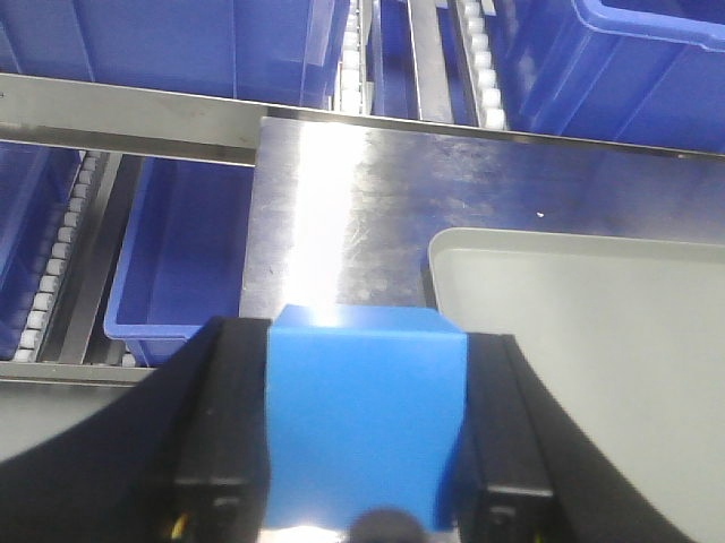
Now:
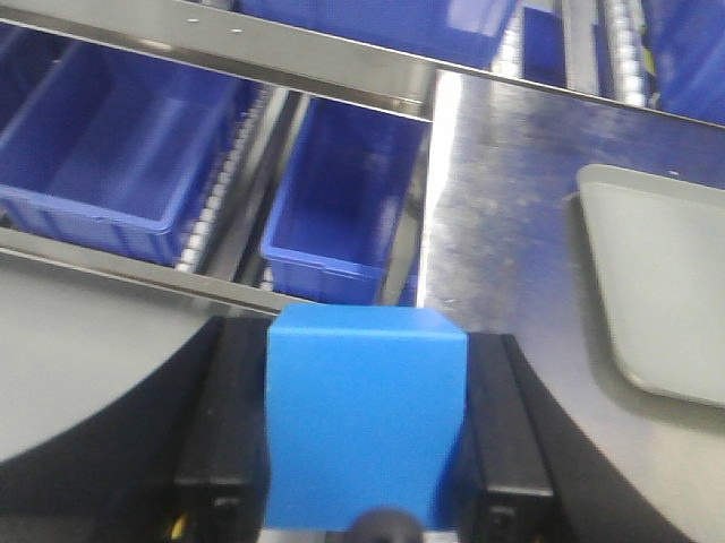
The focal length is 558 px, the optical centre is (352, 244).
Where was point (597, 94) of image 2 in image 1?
[451, 121]
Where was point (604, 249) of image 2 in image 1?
hidden
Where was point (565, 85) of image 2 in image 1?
[414, 114]
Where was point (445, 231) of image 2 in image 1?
hidden
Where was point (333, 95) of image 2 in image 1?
[154, 152]
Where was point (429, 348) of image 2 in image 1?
moved
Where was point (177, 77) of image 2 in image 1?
out of view
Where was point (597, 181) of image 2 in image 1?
[453, 247]
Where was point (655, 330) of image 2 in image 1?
hidden
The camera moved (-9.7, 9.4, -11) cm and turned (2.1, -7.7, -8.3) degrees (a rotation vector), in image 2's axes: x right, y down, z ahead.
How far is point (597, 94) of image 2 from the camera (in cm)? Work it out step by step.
Same point in image 1: (451, 121)
Lens distortion: small
Corrected for the turn = (451, 121) rotated by (-2.1, 7.7, 8.3) degrees = (545, 160)
Parallax in y = 160 - 94 = 66 px
Pixels from centre = 160 - 244 = -84 px
Depth = (focal length * move down - pixels from centre * move ahead) / parallax = (558 * 9.4 - (-84) * (-11)) / 66 = (5245.2 - 924) / 66 = 4321.2 / 66 = 65.5 cm
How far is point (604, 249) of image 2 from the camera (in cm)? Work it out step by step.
Same point in image 1: hidden, so can't triangulate
Depth by eye: about 47.0 cm
